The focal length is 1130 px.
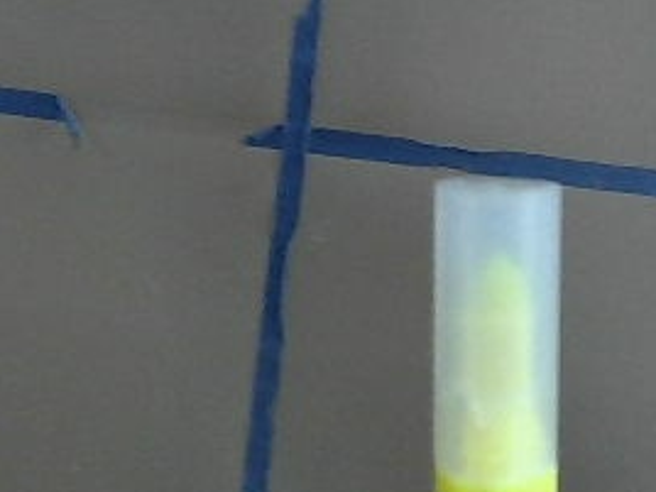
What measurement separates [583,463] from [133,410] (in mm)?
170

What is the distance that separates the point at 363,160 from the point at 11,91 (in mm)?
136

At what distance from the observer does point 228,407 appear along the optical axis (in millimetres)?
438

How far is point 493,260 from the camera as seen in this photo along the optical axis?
132mm

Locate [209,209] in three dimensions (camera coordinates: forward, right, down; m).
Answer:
(0.427, -0.044, -0.014)

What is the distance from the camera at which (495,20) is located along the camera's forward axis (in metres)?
0.403

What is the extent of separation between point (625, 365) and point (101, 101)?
218 mm

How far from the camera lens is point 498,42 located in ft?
1.326

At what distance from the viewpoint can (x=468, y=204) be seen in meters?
0.135

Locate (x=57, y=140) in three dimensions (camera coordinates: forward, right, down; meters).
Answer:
(0.430, -0.102, -0.040)

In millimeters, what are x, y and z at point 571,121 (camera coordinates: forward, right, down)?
(405, 89, -45)

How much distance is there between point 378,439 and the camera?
0.432m

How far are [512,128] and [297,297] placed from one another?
0.334ft

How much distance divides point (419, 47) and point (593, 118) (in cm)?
6.8

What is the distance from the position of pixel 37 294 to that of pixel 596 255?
210 millimetres

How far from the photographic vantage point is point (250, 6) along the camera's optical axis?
41.4 centimetres

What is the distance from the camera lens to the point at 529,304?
132 millimetres

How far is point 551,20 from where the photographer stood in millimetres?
401
